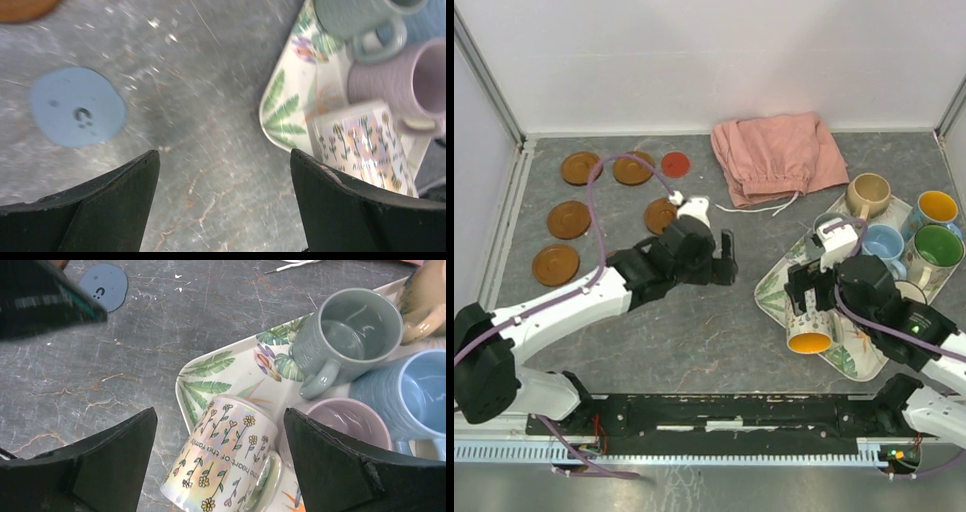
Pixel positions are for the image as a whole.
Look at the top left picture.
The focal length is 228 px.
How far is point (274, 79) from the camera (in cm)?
29.7
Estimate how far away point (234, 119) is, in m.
0.289
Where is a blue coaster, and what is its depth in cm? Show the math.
Pixel: (78, 106)
Endpoints: (68, 67), (87, 145)
Size in the image = √((87 − 68)² + (145 − 67)²) = 80 px
True size ≈ 8.2 cm
Distance = focal length × true size / size in the image = 228 × 8.2 / 80 = 23.4 cm
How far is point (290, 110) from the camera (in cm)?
30.7
